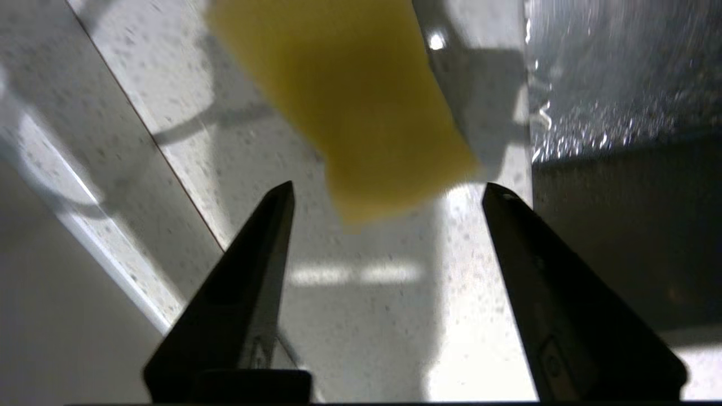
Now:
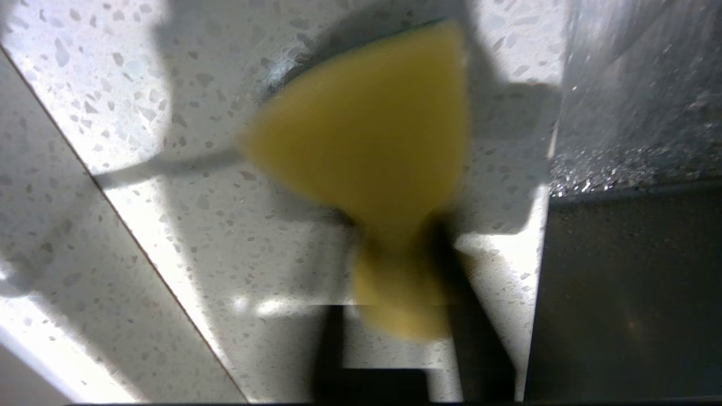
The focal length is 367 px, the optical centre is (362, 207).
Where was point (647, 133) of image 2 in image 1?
[661, 79]
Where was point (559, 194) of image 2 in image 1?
[576, 150]
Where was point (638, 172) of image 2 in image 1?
[657, 122]
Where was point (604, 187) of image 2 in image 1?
[623, 140]
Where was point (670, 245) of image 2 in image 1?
[695, 188]
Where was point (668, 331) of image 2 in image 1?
[693, 266]
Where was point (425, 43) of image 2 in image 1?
out of view
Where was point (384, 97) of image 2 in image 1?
out of view
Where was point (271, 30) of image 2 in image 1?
out of view
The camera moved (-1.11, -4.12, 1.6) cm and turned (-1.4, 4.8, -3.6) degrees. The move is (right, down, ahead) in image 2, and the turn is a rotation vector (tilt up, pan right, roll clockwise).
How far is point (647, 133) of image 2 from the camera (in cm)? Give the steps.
Match in image 1: (661, 79)
Lens distortion: small
With the camera's turn undone = (661, 79) rotated by (1.4, -4.8, 3.6) degrees = (622, 94)
Shift in y = 94 - 133 = -39 px
Pixels from centre = 94 - 207 = -113 px
Depth = (focal length * move down - pixels from centre * move ahead) / shift = (367 * (-4.12) - (-113) * 1.6) / (-39) = (-1512.04 - (-180.8)) / (-39) = -1331.24 / (-39) = 34.1 cm
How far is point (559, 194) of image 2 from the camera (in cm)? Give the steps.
Match in image 1: (576, 150)
Lens distortion: small
With the camera's turn undone = (576, 150) rotated by (1.4, -4.8, 3.6) degrees = (541, 156)
Shift in y = 156 - 194 = -38 px
Pixels from centre = 156 - 207 = -51 px
Depth = (focal length * move down - pixels from centre * move ahead) / shift = (367 * (-4.12) - (-51) * 1.6) / (-38) = (-1512.04 - (-81.6)) / (-38) = -1430.44 / (-38) = 37.6 cm
